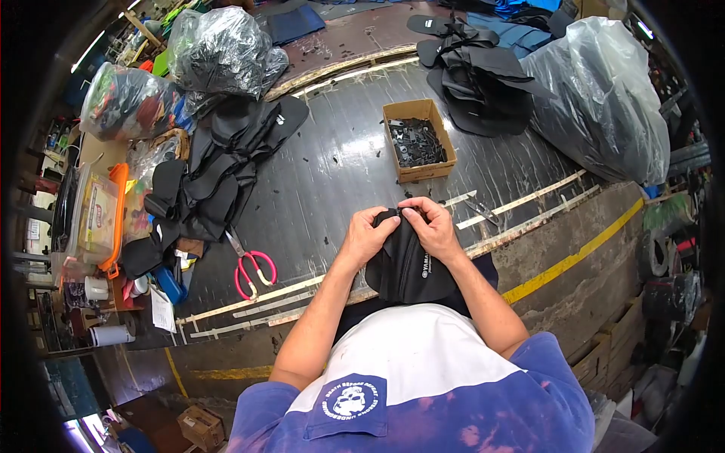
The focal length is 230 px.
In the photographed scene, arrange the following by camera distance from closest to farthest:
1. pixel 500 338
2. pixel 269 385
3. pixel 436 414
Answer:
pixel 436 414
pixel 269 385
pixel 500 338

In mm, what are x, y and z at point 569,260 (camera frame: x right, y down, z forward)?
(1348, 156, 1085)

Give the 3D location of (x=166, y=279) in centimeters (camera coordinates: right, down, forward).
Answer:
(-57.6, 12.4, 46.8)

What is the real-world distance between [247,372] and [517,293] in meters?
1.800

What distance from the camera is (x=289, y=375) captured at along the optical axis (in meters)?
0.341

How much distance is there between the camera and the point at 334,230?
0.500 metres

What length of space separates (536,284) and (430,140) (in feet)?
3.852

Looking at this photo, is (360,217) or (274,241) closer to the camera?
(360,217)

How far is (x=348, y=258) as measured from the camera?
1.314 ft

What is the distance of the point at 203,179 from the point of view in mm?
493

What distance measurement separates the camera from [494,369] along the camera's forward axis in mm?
224

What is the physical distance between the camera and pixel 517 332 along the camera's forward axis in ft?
1.136

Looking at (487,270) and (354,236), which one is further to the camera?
(487,270)

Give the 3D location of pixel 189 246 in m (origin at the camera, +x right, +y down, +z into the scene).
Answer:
(-0.492, 0.027, 0.506)

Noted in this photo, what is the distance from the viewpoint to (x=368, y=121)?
20.89 inches

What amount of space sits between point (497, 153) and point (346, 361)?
560mm

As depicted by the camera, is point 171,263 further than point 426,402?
Yes

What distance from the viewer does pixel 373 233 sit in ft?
1.313

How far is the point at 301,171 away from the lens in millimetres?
527

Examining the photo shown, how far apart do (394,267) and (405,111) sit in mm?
356

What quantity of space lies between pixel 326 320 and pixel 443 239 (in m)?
0.255

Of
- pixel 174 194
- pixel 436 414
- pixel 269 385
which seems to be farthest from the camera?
pixel 174 194

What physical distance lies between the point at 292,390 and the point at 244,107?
70.5cm
